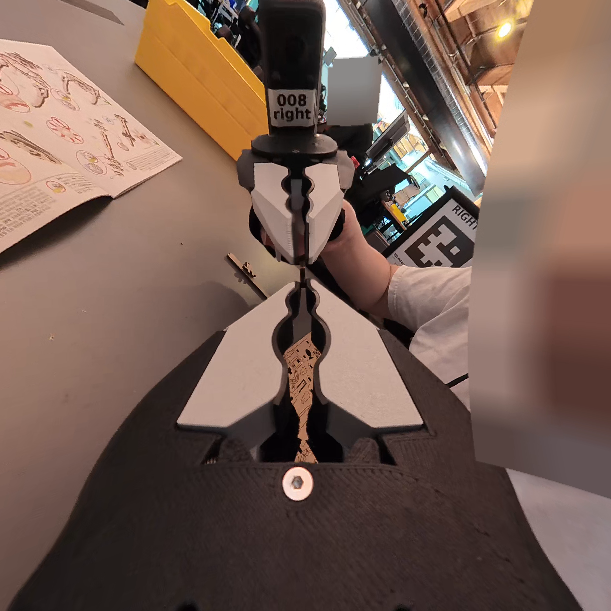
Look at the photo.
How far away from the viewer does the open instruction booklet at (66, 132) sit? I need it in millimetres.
The camera is 207 millimetres from the open instruction booklet at (66, 132).

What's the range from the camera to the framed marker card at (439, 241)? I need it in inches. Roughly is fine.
Close to 31 inches.

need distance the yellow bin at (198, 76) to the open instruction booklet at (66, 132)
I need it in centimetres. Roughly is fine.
The distance is about 28 centimetres.

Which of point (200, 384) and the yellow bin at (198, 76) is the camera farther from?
It would be the yellow bin at (198, 76).

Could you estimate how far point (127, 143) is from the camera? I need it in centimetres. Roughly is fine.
26 centimetres.

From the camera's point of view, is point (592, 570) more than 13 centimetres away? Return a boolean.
true

